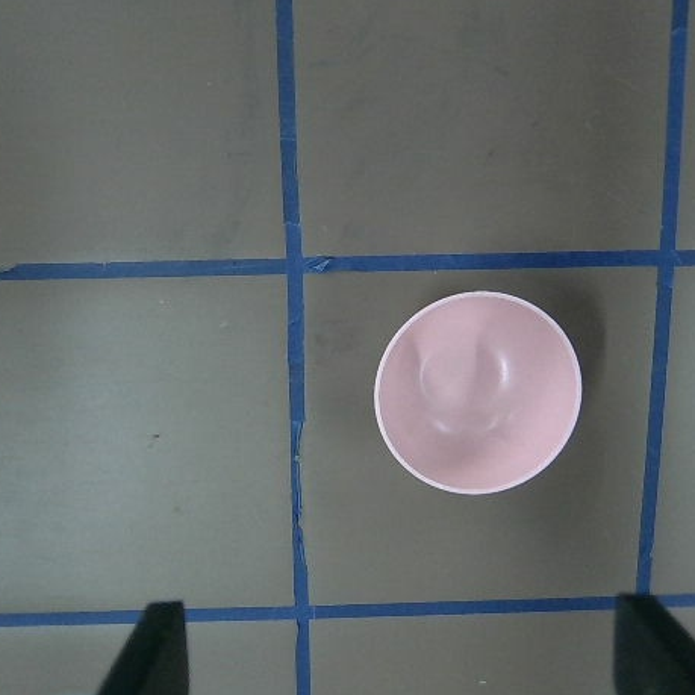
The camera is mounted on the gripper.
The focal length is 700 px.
Side to side, the width of the bowl seen at <479, 392> is about 11.9 cm.
From the viewpoint of this photo, the bowl seen at <479, 392> is 45.2 cm away.
